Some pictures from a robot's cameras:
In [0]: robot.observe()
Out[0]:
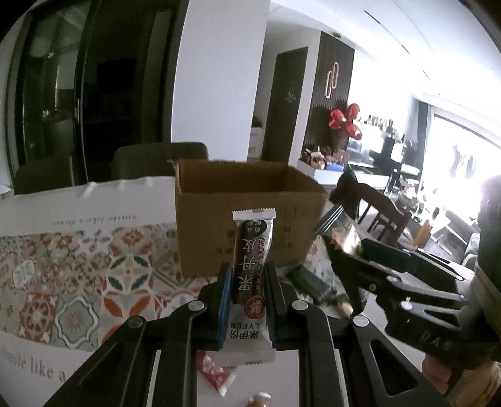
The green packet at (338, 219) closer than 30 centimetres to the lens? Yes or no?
Yes

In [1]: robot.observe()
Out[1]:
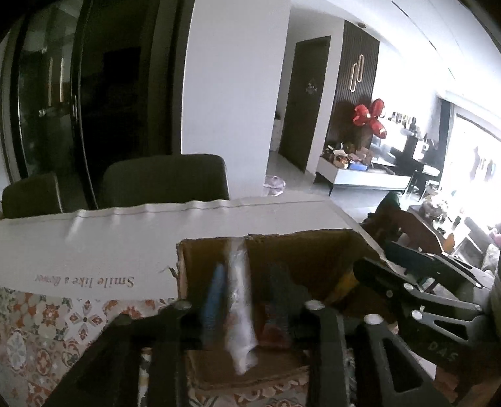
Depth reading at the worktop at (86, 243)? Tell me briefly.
34.2 centimetres from the camera.

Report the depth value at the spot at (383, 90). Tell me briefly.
Close to 209.7 centimetres.

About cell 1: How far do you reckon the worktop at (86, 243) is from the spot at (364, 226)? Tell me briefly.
Looks like 82.3 centimetres.

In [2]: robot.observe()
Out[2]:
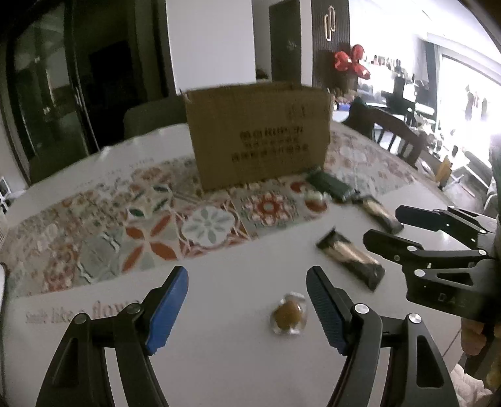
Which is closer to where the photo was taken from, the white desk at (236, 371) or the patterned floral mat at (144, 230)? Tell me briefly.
The white desk is closer.

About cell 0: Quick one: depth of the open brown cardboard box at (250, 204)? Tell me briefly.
I'd say 26.2 centimetres.

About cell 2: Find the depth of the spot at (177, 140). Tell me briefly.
Roughly 53.7 centimetres.

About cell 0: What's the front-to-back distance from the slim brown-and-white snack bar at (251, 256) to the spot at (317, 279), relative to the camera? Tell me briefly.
19.9 centimetres farther.

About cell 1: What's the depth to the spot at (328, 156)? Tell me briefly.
Depth: 229.1 centimetres.

